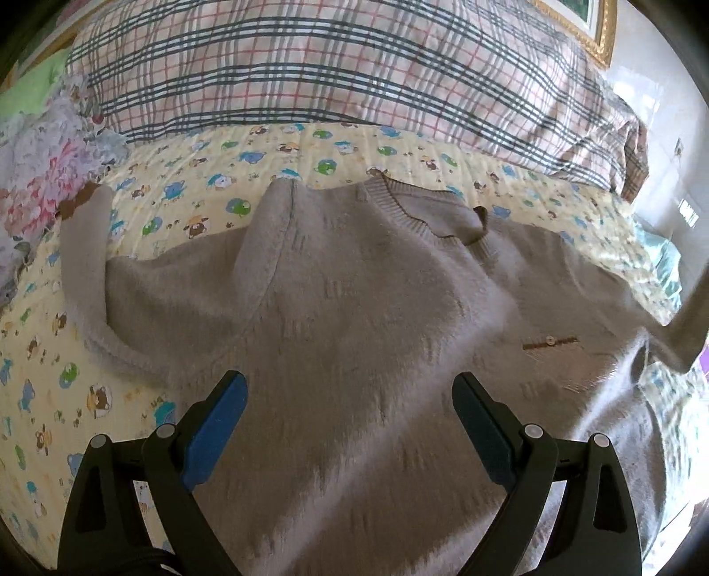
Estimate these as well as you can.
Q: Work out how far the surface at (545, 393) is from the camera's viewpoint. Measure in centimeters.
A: 15.9 centimeters from the camera.
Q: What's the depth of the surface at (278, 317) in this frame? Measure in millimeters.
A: Close to 198 millimeters.
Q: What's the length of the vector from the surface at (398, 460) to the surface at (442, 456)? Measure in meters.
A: roughly 0.031 meters
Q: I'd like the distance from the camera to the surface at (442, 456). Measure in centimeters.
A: The depth is 15.5 centimeters.
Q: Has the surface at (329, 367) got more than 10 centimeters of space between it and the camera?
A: Yes.
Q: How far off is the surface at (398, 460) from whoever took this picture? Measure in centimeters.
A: About 15.4 centimeters.
